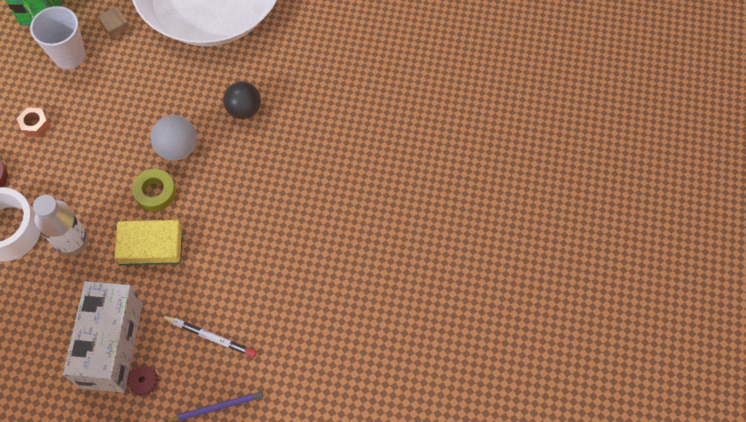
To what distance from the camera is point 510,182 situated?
1380mm

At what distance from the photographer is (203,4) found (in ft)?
4.931

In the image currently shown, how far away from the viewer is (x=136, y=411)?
1.240m

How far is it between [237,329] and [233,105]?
33.3cm

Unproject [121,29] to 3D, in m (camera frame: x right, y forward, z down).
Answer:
(-0.397, 1.476, -0.287)

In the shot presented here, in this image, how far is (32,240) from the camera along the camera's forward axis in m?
1.326

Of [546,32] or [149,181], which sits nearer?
[149,181]

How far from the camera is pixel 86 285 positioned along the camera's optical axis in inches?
48.51

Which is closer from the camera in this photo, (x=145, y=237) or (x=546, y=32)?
(x=145, y=237)

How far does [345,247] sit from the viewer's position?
133.6 cm

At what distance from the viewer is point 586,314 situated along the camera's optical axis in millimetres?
1297

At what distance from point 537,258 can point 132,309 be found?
0.566 m

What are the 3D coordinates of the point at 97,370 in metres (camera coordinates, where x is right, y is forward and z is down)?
(-0.350, 1.185, 0.203)

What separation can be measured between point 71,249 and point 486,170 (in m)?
0.608

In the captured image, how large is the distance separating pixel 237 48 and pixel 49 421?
24.58 inches

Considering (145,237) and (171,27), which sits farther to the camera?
(171,27)

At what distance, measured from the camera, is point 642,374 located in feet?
4.142
